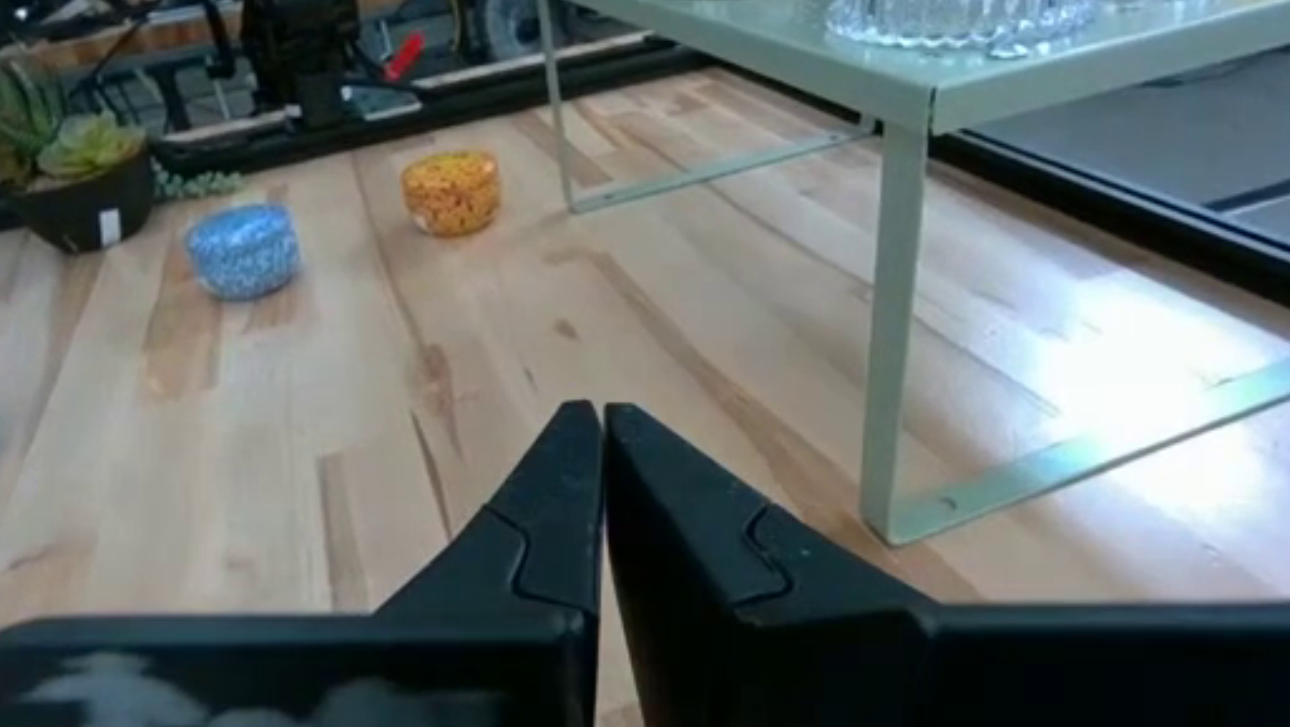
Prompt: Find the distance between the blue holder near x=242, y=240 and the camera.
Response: Around 465 mm.

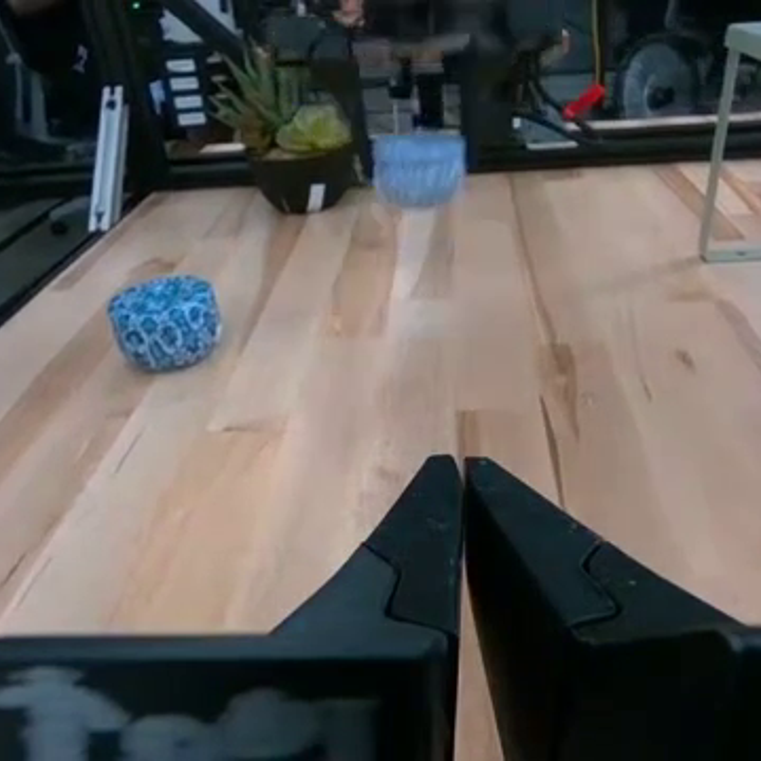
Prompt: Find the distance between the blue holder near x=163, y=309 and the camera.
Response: Around 395 mm.

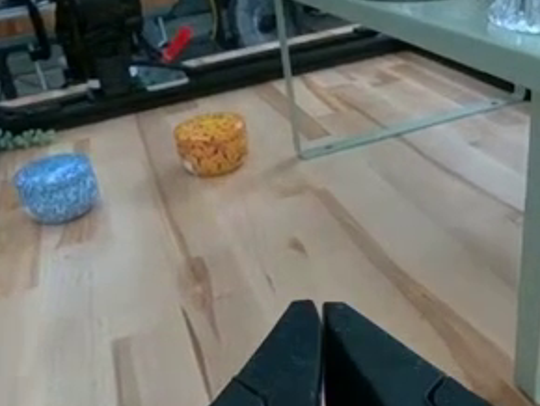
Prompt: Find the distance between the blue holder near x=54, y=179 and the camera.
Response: Around 466 mm.

